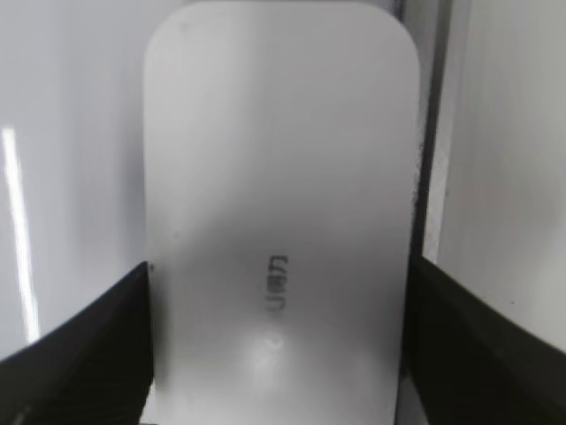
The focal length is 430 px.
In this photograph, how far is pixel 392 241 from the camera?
10.3 cm

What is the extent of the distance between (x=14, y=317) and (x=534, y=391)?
156 mm

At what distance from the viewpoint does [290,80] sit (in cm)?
9.5

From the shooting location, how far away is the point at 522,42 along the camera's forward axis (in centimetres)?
13.1

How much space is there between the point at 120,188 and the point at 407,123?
0.299ft

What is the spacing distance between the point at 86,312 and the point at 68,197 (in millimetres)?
63

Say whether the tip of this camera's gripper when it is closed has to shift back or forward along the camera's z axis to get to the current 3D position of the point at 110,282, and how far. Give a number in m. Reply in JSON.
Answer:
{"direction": "forward", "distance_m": 0.025}

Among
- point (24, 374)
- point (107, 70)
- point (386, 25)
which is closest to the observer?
point (24, 374)

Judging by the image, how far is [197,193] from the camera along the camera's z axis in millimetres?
100

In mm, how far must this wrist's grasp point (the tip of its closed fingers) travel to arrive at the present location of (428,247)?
48

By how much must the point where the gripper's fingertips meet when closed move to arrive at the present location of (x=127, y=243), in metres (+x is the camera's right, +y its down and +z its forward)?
(-0.050, -0.010, 0.022)

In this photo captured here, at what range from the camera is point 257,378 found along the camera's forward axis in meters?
0.105

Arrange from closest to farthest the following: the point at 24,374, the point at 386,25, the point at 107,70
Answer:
1. the point at 24,374
2. the point at 386,25
3. the point at 107,70

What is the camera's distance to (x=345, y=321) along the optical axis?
10.4cm

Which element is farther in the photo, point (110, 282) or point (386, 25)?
point (110, 282)

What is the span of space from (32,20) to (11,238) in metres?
0.069

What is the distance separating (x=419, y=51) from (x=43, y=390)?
0.385 ft

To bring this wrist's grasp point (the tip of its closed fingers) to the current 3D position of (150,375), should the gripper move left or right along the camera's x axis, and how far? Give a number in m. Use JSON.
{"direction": "left", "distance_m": 0.032}

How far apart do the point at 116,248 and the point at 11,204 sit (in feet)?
0.119

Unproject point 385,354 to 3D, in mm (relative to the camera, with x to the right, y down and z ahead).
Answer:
(24, 39, 107)

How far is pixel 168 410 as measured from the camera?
10.9 centimetres

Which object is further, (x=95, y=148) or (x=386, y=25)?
(x=95, y=148)

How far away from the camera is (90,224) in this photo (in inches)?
5.61

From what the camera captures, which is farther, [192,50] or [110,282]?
[110,282]

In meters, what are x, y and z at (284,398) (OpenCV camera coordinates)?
(0.000, 0.049, 0.106)

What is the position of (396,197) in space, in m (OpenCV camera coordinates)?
(0.026, 0.000, 0.101)

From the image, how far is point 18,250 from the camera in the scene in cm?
14.5
